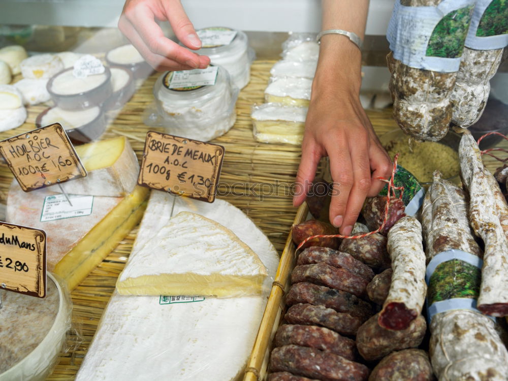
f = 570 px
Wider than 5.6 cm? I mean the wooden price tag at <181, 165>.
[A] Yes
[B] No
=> [A] Yes
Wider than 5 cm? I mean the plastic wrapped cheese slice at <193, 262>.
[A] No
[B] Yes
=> [B] Yes
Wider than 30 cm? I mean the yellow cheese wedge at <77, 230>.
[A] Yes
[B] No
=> [B] No
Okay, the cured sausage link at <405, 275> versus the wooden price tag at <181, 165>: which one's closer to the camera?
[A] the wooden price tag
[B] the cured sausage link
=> [B] the cured sausage link
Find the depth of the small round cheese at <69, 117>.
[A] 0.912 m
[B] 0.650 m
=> [A] 0.912 m
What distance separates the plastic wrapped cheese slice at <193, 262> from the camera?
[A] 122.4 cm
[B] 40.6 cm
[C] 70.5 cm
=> [C] 70.5 cm
